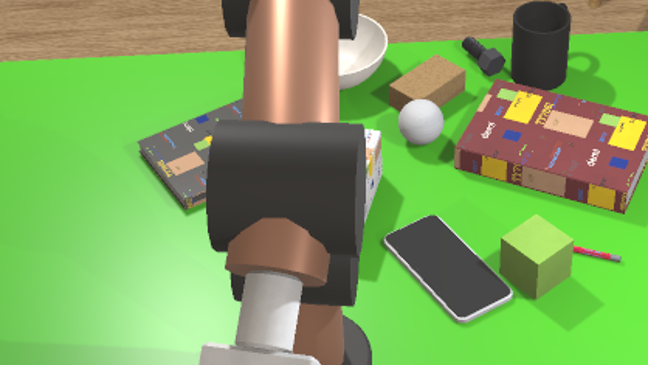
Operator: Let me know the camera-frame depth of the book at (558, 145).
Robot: 1.7 m
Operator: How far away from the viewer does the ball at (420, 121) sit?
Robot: 1.7 m
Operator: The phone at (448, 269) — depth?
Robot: 1.5 m
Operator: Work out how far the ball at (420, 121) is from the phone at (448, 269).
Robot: 0.2 m
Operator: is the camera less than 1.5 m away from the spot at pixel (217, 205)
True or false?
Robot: true
